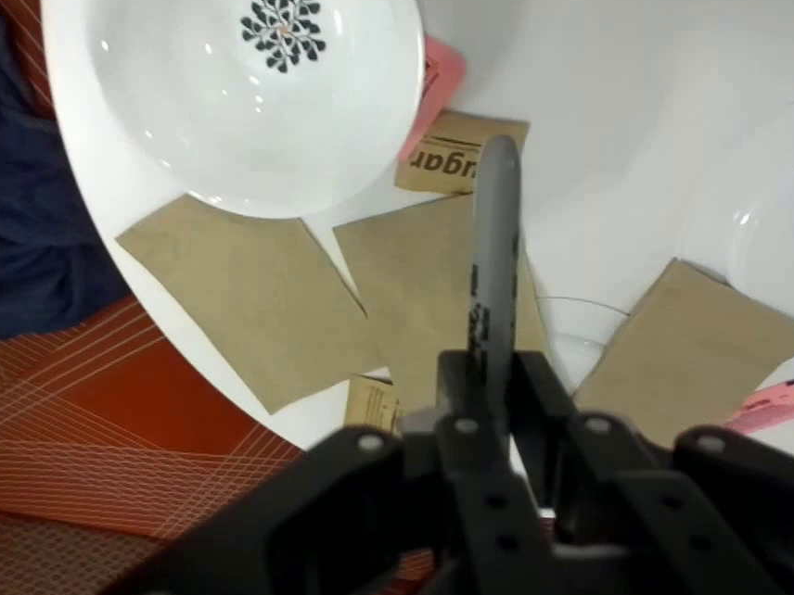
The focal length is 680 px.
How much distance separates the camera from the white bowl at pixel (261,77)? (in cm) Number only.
35.8
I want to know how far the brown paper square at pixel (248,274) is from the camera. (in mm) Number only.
433
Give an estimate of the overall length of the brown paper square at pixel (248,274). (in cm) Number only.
16.3
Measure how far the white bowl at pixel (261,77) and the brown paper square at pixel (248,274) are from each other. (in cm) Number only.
12.6
